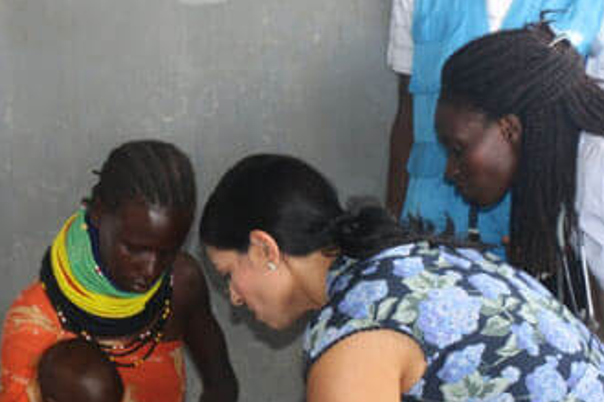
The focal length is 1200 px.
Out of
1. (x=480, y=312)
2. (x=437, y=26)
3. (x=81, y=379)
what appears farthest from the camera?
(x=437, y=26)

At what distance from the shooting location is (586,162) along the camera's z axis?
7.10 feet

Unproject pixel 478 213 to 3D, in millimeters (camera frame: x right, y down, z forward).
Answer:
(379, 28, 2659)

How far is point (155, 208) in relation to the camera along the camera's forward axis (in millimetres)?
2269

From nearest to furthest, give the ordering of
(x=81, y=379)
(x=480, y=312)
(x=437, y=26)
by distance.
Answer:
1. (x=480, y=312)
2. (x=81, y=379)
3. (x=437, y=26)

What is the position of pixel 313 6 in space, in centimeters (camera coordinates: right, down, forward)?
(2, -47, 291)

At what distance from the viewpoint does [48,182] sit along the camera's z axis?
314cm

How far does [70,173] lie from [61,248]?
2.48ft

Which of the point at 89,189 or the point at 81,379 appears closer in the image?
the point at 81,379

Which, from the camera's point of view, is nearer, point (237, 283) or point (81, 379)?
point (237, 283)

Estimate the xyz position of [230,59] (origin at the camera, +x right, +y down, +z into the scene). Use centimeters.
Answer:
(-18, -35, 297)

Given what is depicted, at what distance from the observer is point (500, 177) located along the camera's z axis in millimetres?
2188

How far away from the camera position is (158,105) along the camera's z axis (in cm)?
303

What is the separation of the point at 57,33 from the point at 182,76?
0.35 m

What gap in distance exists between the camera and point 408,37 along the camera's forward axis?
110 inches

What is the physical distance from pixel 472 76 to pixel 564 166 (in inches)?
9.2

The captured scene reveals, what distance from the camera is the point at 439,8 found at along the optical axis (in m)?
2.69

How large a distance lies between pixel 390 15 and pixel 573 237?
2.74 feet

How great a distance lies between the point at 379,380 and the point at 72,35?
5.45ft

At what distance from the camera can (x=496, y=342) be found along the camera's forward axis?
5.72ft

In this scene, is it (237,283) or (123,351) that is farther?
(123,351)

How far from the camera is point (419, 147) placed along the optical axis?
2.75 meters

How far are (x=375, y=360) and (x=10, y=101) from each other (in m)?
1.74
